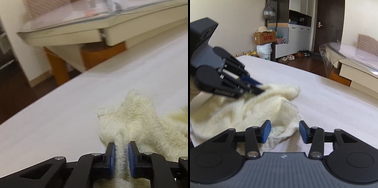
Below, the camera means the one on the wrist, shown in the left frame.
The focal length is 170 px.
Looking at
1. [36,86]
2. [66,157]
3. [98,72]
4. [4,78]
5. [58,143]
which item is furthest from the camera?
[4,78]

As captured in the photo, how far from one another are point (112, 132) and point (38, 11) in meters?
1.55

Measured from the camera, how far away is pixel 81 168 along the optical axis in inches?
3.44

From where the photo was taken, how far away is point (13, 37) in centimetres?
150.4

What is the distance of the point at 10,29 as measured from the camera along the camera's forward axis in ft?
4.76

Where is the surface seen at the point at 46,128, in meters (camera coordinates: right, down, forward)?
(-0.070, 0.049, 0.238)

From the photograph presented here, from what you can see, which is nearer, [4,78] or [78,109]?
[78,109]

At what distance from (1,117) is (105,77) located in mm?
1633

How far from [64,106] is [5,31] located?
62.32 inches

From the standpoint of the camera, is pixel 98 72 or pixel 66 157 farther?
pixel 98 72

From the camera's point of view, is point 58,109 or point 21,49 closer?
point 58,109

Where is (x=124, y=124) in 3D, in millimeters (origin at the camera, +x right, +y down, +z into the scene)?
(29, 30, 163)

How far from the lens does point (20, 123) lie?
269 mm

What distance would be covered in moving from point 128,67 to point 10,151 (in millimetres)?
245

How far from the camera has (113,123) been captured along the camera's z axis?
6.67 inches

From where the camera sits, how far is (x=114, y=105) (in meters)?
0.23

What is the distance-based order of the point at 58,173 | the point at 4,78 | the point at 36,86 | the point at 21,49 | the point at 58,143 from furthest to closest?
the point at 4,78
the point at 36,86
the point at 21,49
the point at 58,143
the point at 58,173

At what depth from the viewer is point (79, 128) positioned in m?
0.22

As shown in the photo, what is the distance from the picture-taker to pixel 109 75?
11.82 inches

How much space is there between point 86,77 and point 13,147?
0.592ft

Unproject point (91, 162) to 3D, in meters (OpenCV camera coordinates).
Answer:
(-0.002, 0.040, 0.094)

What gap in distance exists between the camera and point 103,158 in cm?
10.7

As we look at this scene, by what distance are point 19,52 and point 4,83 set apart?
889 millimetres
